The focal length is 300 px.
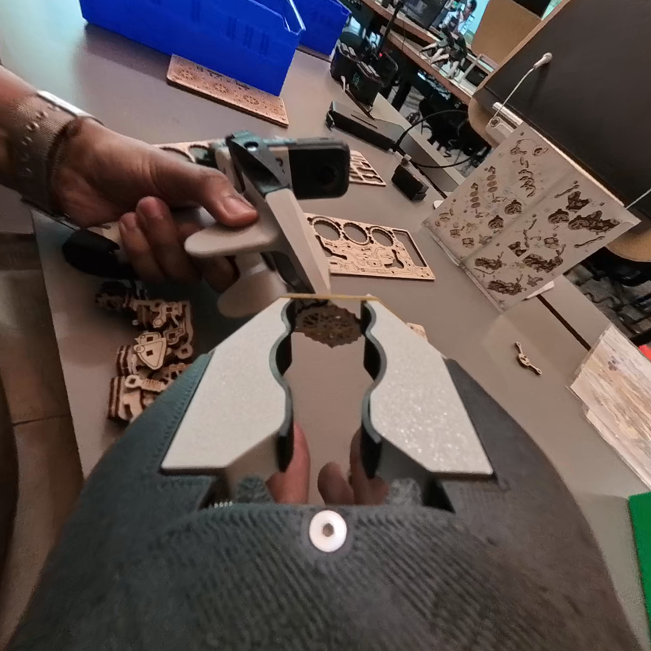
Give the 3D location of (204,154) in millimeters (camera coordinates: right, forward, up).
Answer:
(-88, 219, 124)

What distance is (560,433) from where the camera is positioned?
311mm

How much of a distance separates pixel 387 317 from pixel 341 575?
0.266 ft

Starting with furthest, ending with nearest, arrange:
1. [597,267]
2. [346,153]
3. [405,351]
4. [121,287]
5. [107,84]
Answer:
1. [597,267]
2. [107,84]
3. [346,153]
4. [121,287]
5. [405,351]

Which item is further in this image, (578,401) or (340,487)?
(578,401)

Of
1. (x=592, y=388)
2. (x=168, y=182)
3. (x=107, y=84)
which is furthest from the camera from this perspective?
(x=592, y=388)

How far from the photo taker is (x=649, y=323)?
2813 millimetres

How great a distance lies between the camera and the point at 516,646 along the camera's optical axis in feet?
0.128

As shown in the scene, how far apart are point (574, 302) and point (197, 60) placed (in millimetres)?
731

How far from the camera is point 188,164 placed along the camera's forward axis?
16.5cm

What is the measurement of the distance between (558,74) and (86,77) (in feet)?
1.844

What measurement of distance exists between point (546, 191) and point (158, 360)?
0.454 metres

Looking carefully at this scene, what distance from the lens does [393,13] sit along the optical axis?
1.915 metres

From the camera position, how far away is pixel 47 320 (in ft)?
0.809

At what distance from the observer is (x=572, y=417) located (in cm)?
33.4

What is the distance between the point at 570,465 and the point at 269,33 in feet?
2.141

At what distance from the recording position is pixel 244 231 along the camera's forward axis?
15.4cm

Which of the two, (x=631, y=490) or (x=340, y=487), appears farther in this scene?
(x=631, y=490)

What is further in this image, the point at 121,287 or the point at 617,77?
the point at 617,77

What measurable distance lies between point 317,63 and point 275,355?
0.935 metres

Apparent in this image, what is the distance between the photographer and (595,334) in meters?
0.488

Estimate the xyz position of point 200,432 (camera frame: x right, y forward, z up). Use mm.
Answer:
(-29, 71, -25)

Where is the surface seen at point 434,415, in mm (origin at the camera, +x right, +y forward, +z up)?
(27, 74, -22)
